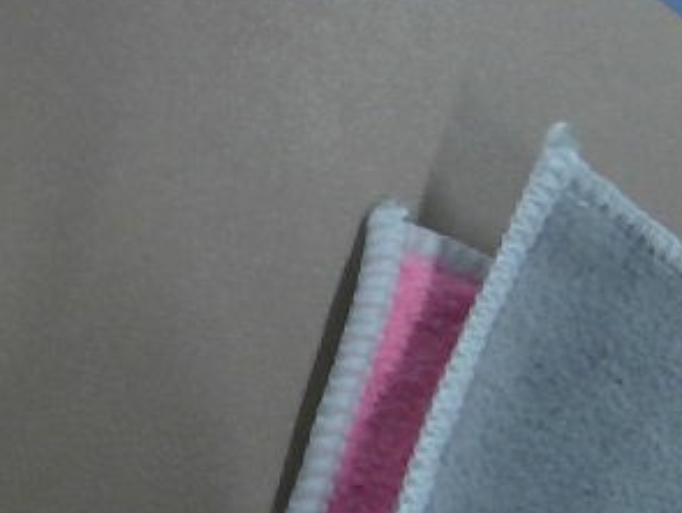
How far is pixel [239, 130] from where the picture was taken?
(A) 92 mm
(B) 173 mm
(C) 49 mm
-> B
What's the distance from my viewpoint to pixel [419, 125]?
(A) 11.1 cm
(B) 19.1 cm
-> B
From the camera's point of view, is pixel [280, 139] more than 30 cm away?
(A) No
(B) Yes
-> A
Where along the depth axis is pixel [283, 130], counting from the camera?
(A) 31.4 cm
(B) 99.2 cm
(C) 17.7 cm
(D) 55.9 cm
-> C
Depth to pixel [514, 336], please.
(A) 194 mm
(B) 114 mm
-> A
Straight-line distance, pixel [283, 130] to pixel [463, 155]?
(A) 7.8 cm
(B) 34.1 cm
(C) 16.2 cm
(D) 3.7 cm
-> D
